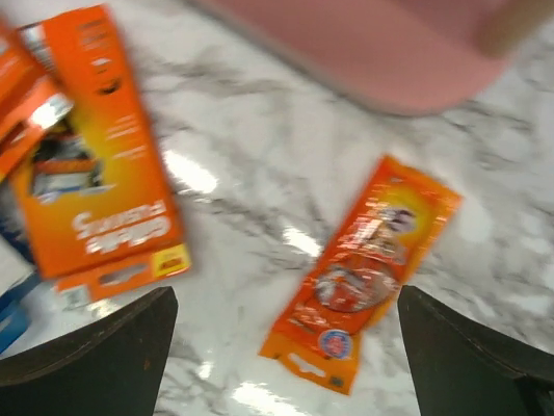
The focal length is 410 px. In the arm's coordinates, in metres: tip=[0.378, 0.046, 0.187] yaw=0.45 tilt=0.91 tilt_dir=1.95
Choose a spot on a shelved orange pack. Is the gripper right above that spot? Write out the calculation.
Shelved orange pack: pixel (16, 102)
Spot straight below the gripper: (275, 275)
Gap right in the image: about -0.169 m
Gap up in the image: about 0.117 m
Image right, in the arm's axes = (cos(yaw), sin(yaw)) = (cos(0.45), sin(0.45)) = (0.900, 0.435)
Image up, in the arm's axes = (-sin(yaw), cos(yaw)) = (-0.435, 0.900)
Move = gap right * image right + gap up * image up = -0.169 * (0.900, 0.435) + 0.117 * (-0.435, 0.900) = (-0.203, 0.032) m
Goal = tip + move = (0.378, 0.046) + (-0.203, 0.032) = (0.175, 0.078) m
Length of the move = sqrt((-0.203)^2 + 0.032^2) = 0.206 m
Lined up (within 0.02 m)? 0.206 >= 0.02, so no
